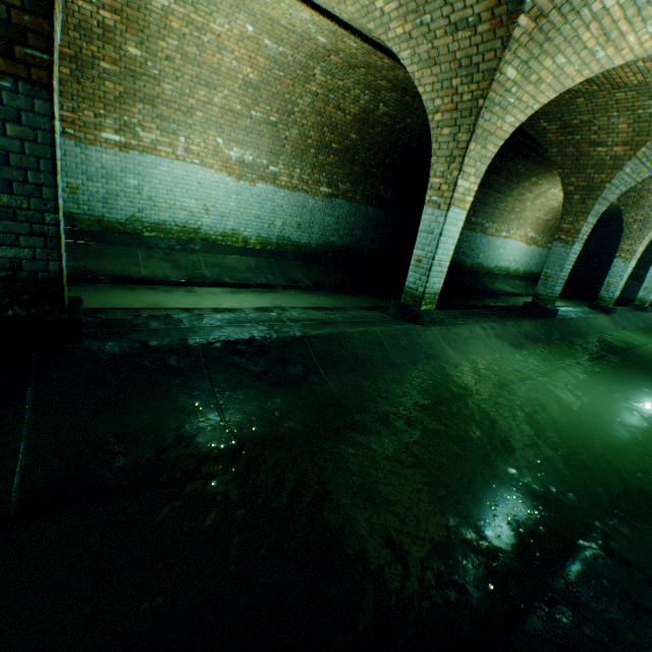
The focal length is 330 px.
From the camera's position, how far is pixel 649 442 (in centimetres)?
409

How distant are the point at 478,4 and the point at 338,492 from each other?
5156 mm

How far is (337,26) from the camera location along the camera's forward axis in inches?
207

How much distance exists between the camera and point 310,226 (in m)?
9.35

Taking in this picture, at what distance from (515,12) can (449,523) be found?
493cm

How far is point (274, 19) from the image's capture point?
17.8ft

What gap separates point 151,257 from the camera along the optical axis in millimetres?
7020

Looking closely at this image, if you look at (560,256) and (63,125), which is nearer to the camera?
(63,125)

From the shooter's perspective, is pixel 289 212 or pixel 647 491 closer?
pixel 647 491

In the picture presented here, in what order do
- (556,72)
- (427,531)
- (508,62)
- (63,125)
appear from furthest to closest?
(63,125) → (556,72) → (508,62) → (427,531)

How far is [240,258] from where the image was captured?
27.2 ft

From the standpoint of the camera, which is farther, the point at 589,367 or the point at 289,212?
the point at 289,212

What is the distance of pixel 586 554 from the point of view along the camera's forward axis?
2.18m

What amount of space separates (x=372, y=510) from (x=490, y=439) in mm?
1833

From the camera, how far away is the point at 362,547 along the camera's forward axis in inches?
81.4

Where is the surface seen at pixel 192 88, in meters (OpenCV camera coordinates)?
(-2.64, -4.69, 6.43)

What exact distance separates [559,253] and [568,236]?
0.40 m

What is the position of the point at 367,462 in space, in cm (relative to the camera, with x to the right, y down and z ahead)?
(36, 117, 281)

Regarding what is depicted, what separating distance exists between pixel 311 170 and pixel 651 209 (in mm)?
10425

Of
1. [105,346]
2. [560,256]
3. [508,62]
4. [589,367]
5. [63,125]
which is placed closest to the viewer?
[105,346]

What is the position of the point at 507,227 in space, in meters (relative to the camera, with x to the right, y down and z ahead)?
(8.29, -4.48, 14.87)

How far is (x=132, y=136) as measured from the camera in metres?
6.41

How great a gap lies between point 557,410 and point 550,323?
14.5 ft
